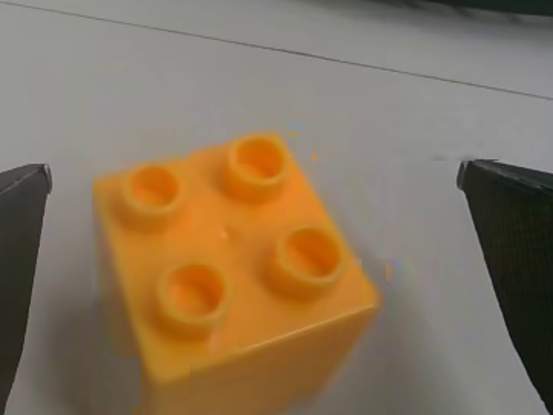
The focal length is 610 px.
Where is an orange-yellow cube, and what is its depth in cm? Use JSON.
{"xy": [239, 296], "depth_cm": 8.4}
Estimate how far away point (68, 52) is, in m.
0.159
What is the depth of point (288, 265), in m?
0.082
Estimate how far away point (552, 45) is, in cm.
17.4
